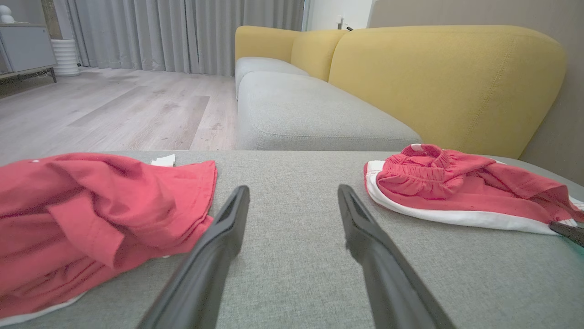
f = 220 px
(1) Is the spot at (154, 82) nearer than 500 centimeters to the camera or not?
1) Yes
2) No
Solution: 1)
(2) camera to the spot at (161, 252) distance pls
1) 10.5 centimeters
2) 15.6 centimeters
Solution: 2)
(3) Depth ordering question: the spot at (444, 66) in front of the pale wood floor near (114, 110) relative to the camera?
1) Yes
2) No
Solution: 1)
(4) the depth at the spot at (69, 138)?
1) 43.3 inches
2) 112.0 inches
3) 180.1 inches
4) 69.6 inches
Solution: 1)
